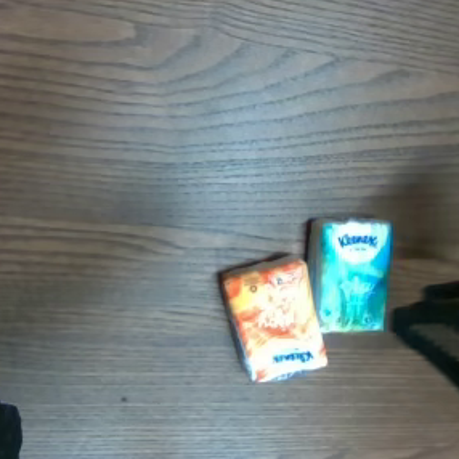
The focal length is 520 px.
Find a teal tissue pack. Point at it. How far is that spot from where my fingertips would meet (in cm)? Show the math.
Where the fingertips would meet: pixel (252, 425), depth ≈ 9.5 cm
Teal tissue pack: pixel (349, 241), depth ≈ 33.5 cm
Ahead = object depth - fingertip depth = 33.5 - 9.5 = 24.0 cm
Right of the fingertips ≈ 5.9 cm
Down from the fingertips ≈ -3.3 cm
Distance = √(ahead² + right² + down²) = √(24.0² + 5.9² + (-3.3)²) = 24.9 cm
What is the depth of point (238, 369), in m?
0.361
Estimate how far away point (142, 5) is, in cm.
31.1
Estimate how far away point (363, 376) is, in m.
0.386
